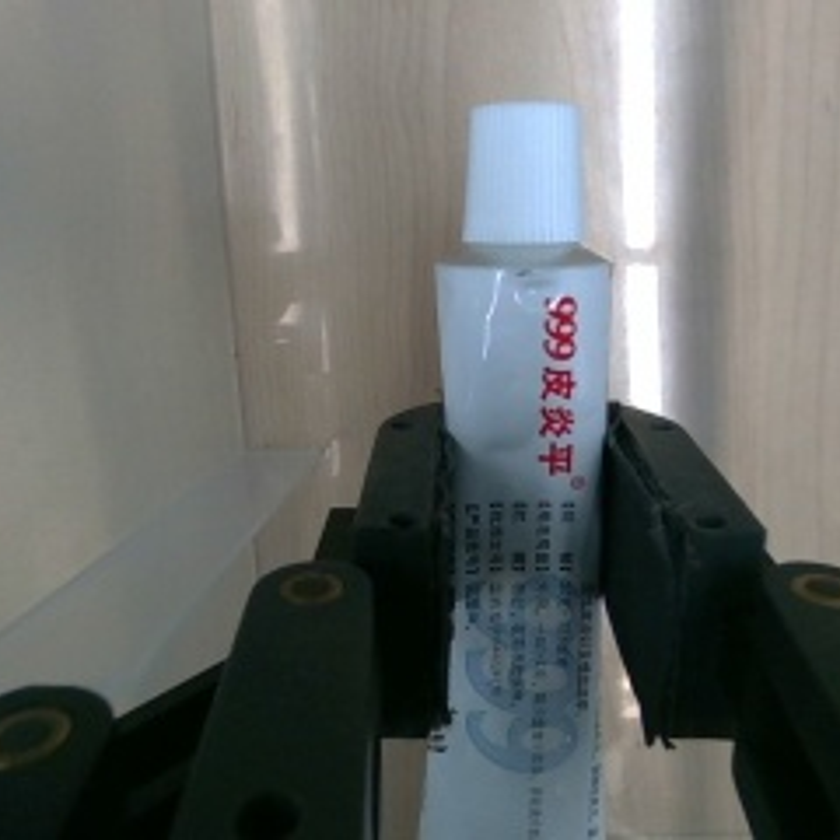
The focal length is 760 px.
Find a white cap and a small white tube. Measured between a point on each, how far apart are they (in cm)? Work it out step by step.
White cap: pixel (526, 131), depth: about 9.0 cm
Small white tube: pixel (526, 285), depth: about 8.9 cm
Gap across the image: about 1.9 cm
Depth gap = 9.0 - 8.9 = 0.1 cm
Total distance = sqrt(gap across the image^2 + depth gap^2) = sqrt(1.9^2 + 0.1^2) = 1.9 cm
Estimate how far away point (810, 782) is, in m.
0.060
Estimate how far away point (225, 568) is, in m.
0.160
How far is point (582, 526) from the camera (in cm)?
9.5
